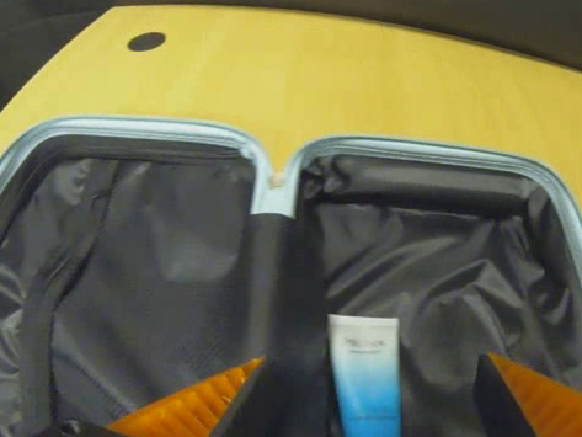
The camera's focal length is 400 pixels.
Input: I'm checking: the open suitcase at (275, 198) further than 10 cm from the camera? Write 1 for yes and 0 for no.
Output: 1
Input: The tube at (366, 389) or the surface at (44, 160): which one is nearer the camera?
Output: tube at (366, 389)
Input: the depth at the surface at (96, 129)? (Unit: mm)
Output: 276
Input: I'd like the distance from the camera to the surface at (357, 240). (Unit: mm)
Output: 300
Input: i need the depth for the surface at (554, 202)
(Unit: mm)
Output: 264
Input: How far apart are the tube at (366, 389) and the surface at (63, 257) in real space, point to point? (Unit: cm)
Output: 22.8
